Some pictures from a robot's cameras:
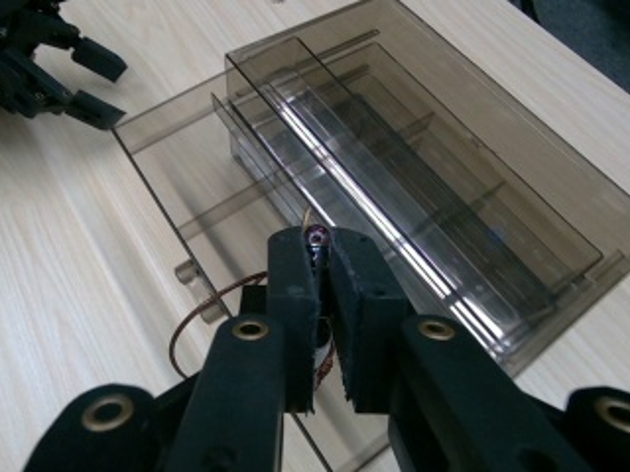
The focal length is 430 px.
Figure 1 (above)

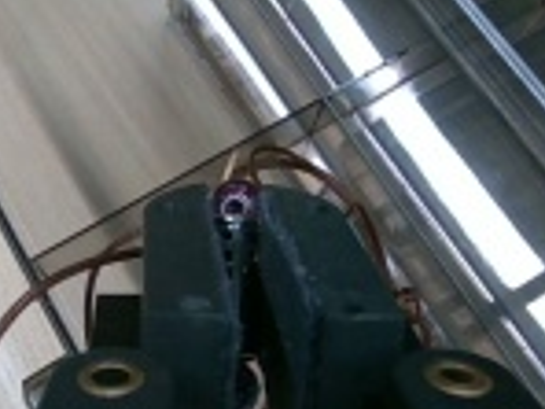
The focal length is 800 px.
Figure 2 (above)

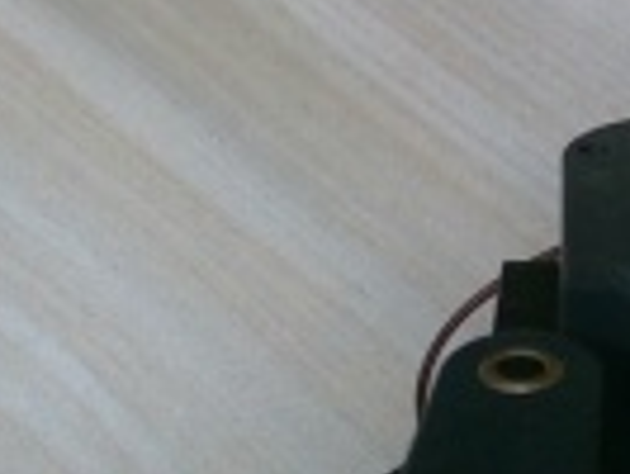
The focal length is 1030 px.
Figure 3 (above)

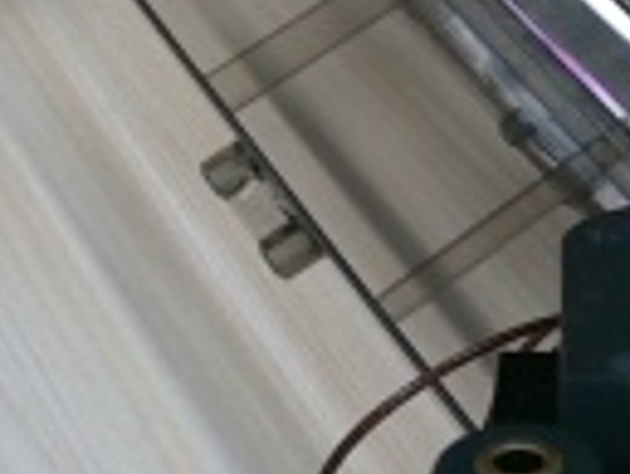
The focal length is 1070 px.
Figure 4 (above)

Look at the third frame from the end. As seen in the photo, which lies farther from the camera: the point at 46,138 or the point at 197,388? the point at 46,138
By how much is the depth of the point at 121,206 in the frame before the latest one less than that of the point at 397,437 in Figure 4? 13.9 centimeters
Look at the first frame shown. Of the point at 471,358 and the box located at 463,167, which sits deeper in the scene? the box located at 463,167
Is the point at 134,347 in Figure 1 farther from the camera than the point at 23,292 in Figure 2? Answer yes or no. yes
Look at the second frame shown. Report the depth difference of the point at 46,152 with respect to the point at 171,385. 17.0 centimeters
